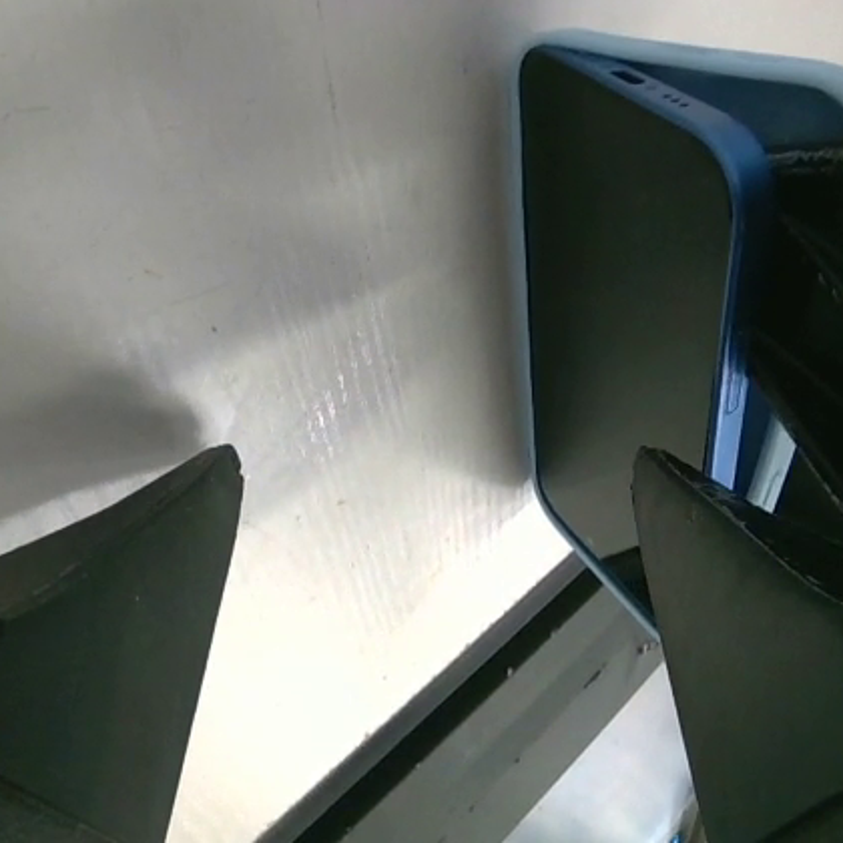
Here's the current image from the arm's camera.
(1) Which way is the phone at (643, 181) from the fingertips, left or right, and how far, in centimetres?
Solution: right by 3.6
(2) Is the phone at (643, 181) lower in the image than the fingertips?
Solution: no
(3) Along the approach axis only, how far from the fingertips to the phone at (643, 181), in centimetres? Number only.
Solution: 2.9
